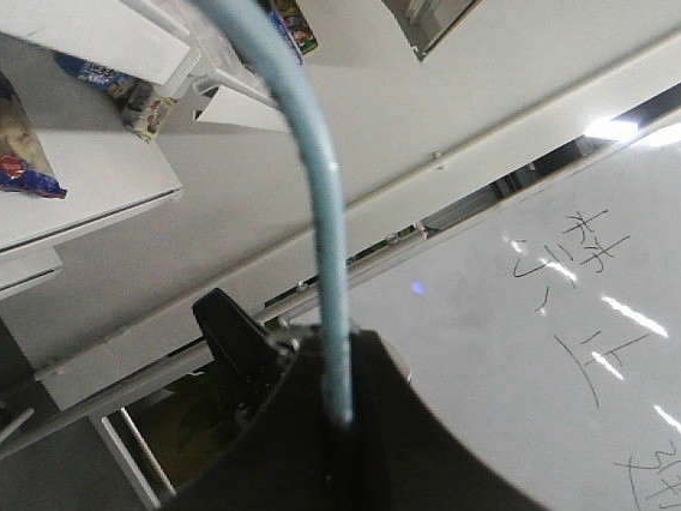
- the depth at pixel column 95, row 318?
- Roughly 139.0cm.
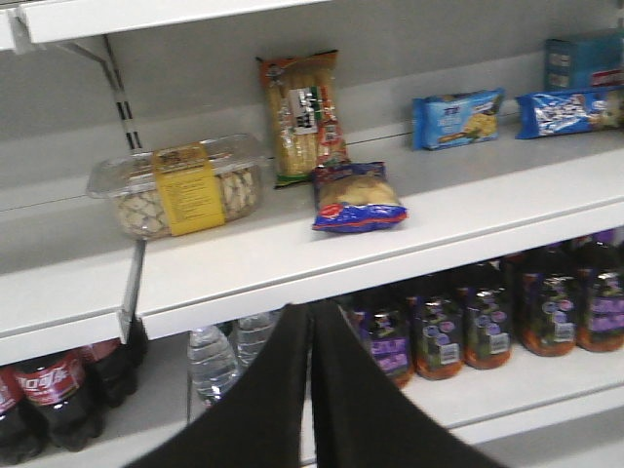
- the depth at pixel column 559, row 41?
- Roughly 81.5cm.
